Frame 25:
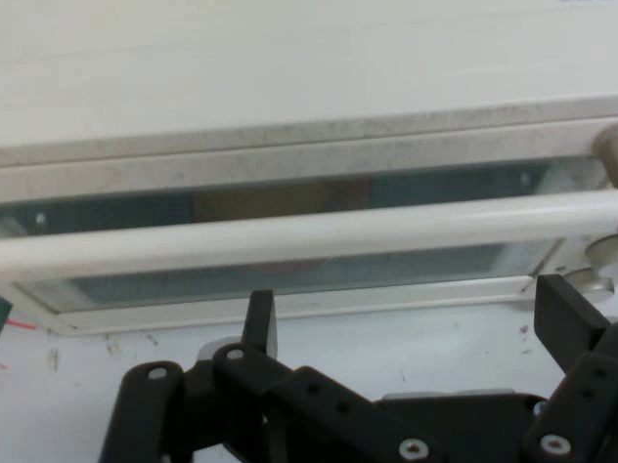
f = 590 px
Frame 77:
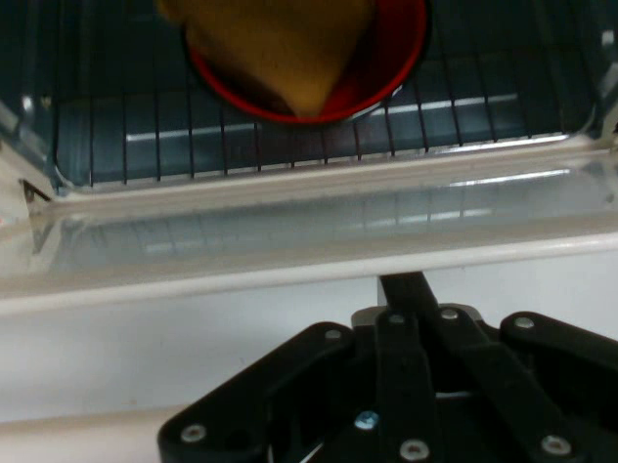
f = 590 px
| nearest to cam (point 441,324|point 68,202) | Point 441,324. |
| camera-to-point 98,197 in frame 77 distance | 0.424 m. |
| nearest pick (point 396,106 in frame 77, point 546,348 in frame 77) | Point 546,348 in frame 77. |
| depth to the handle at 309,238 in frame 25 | 0.275 m. |
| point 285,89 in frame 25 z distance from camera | 0.284 m. |
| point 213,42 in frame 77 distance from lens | 0.376 m. |
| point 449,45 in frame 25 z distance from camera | 0.290 m. |
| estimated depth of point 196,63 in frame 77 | 0.380 m. |
